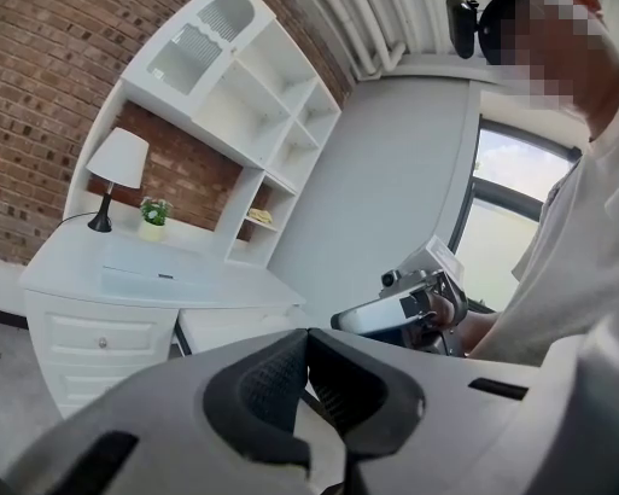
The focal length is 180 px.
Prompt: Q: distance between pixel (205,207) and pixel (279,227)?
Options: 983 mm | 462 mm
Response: 462 mm

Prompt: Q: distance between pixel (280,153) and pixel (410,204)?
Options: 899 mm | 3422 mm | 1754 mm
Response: 899 mm

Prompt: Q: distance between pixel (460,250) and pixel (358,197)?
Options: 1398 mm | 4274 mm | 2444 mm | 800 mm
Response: 800 mm

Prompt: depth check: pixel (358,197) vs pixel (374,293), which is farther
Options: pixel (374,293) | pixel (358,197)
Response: pixel (358,197)

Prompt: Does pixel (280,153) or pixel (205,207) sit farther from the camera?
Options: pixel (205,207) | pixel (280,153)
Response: pixel (280,153)

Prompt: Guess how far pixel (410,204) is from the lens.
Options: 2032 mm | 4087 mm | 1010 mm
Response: 1010 mm

